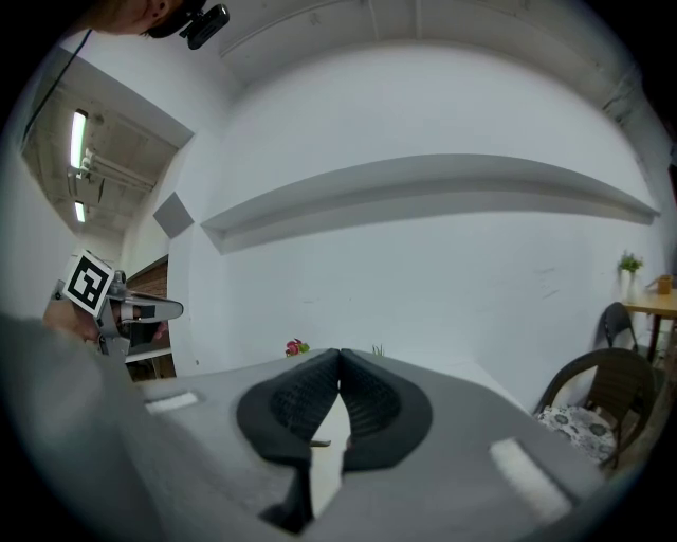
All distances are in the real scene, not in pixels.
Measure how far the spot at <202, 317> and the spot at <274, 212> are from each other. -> 673 millimeters
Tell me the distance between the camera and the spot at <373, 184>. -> 592 millimeters
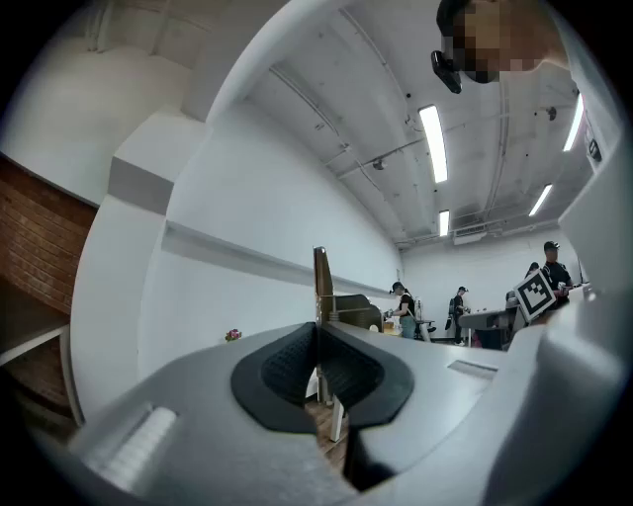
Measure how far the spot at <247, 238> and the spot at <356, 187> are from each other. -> 2213 millimeters
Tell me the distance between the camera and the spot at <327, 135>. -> 1662 millimeters
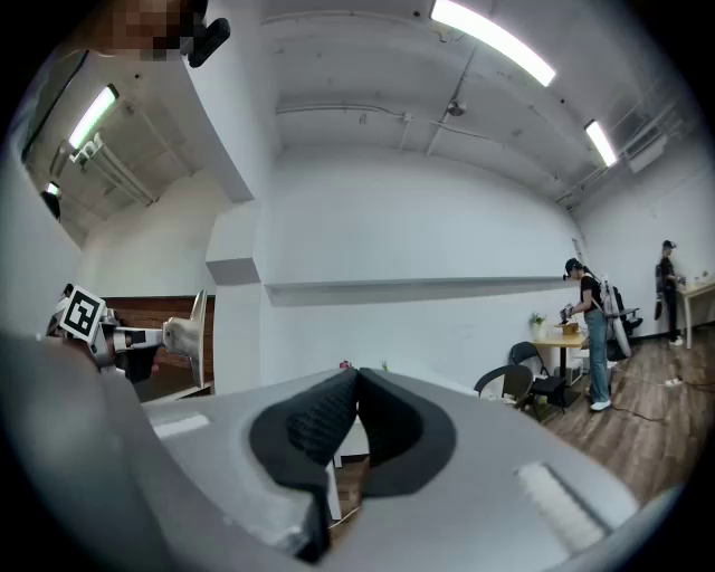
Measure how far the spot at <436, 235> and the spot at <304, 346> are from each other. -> 1446 millimeters
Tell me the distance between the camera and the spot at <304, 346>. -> 1218 millimeters
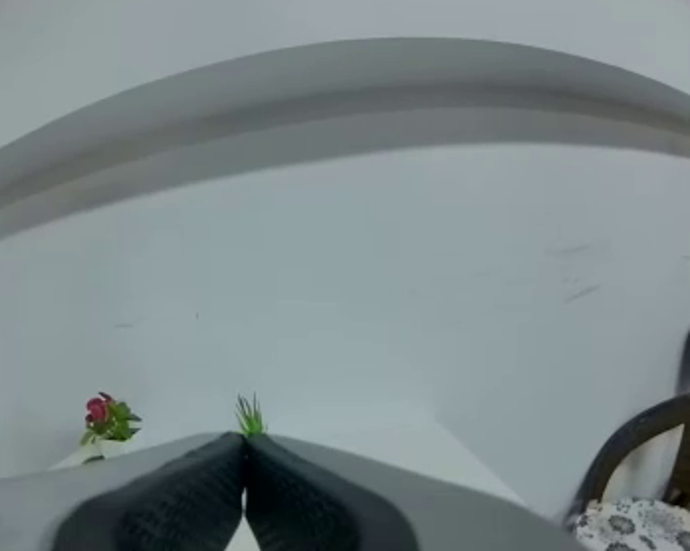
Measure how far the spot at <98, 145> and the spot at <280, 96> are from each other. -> 450 millimeters
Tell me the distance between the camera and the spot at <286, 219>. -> 599 millimeters
